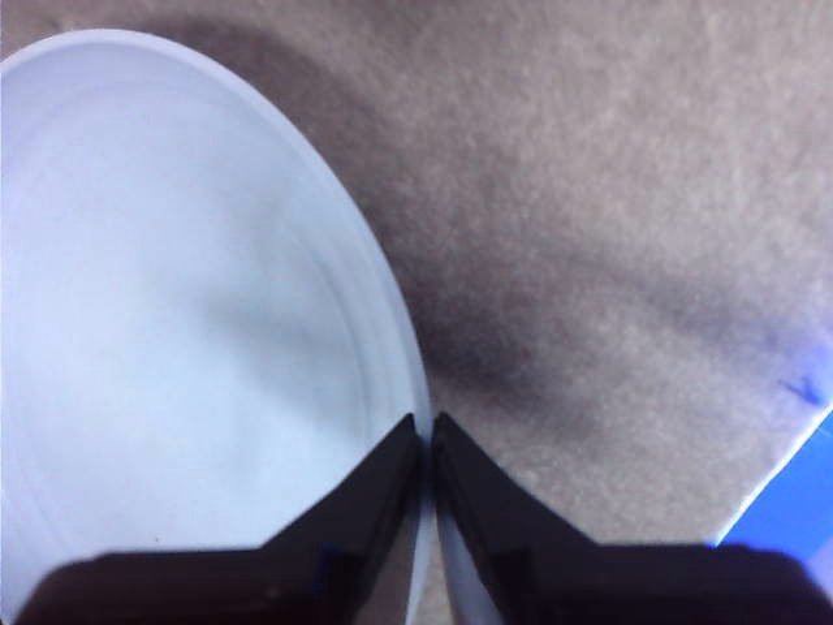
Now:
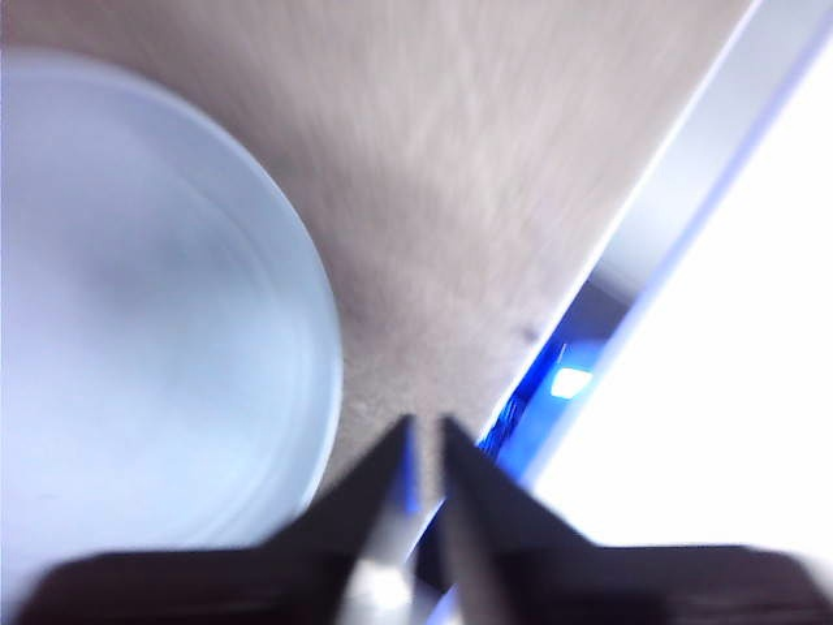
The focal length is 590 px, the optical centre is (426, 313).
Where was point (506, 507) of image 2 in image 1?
on the gripper
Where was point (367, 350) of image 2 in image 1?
[542, 400]
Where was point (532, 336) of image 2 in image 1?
[812, 398]
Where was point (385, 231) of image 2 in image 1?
[571, 230]
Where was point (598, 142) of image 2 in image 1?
out of view
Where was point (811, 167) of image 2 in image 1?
out of view
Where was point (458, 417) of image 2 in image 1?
[678, 507]
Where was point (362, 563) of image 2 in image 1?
on the gripper
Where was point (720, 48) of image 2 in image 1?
out of view
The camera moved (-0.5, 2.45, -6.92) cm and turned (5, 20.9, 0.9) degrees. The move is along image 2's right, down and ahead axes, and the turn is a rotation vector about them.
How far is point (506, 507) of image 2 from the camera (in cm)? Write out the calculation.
In image 1: it moves with the camera, so can't triangulate
Depth ≈ 8.8 cm
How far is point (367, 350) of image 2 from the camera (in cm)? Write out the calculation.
In image 1: (542, 400)
Lens distortion: small
Without the rotation = (542, 400) rotated by (-5, -20.9, -0.9) degrees = (326, 453)
Disparity in y = 453 − 350 = 103 px
Pixels from centre = 453 − 313 = 140 px
Depth = (focal length × move down − pixels from centre × move ahead) / disparity = (590 × 2.45 − 140 × (-6.92)) / 103 = (1445.5 − (-968.8)) / 103 = 2414.3 / 103 = 23.4 cm
